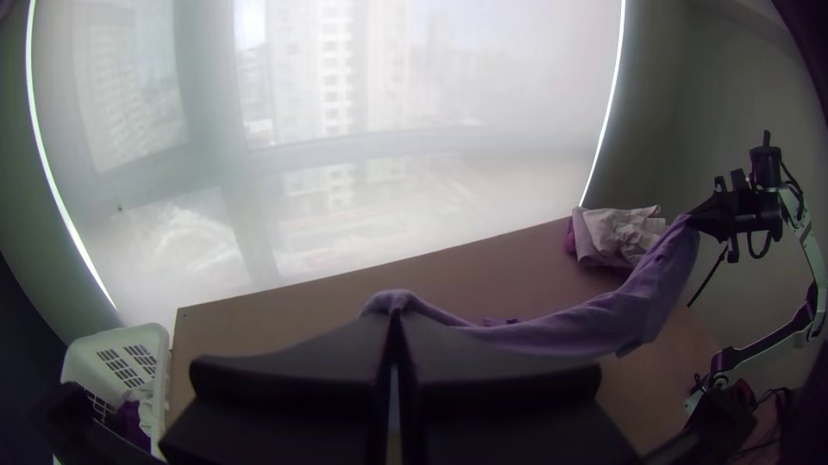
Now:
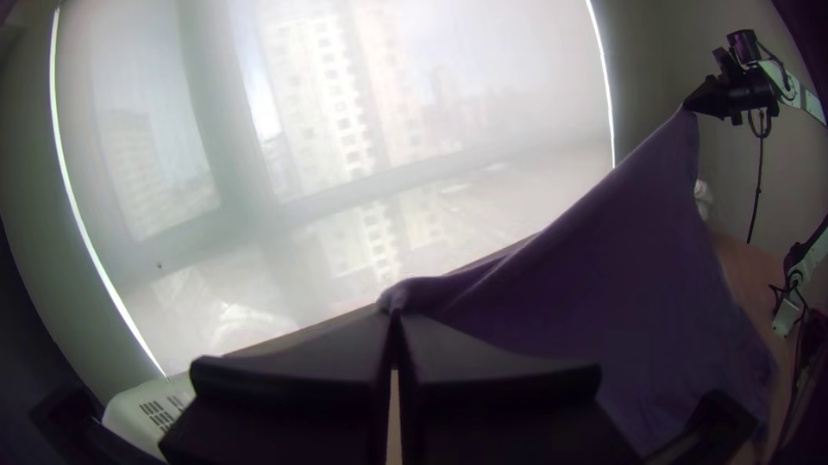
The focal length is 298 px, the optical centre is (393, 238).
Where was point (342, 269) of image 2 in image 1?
[302, 223]
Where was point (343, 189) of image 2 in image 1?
[318, 146]
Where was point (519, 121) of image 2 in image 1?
[513, 115]
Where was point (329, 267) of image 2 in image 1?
[289, 220]
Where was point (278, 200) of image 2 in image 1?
[249, 148]
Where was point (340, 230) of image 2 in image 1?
[306, 186]
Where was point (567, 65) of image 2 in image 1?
[580, 73]
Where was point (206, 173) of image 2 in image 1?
[178, 112]
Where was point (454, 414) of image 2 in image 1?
on the gripper
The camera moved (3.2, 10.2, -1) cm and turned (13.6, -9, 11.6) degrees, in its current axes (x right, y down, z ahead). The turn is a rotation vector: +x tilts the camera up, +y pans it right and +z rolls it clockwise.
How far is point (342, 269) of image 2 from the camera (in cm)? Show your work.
In image 1: (302, 223)
Lens distortion: small
With the camera's turn undone = (302, 223) rotated by (-13.6, 9, -11.6) degrees = (356, 307)
Shift in y = 307 - 269 = 38 px
Pixels from centre = 307 - 238 = 69 px
Depth = (focal length · move down - pixels from centre · move ahead) / shift = (298 · 10.2 - 69 · (-1)) / 38 = (3039.6 - (-69)) / 38 = 3108.6 / 38 = 81.8 cm
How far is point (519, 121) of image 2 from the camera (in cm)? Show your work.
In image 1: (513, 115)
Lens distortion: too large to triangulate
Depth ≈ 82.1 cm
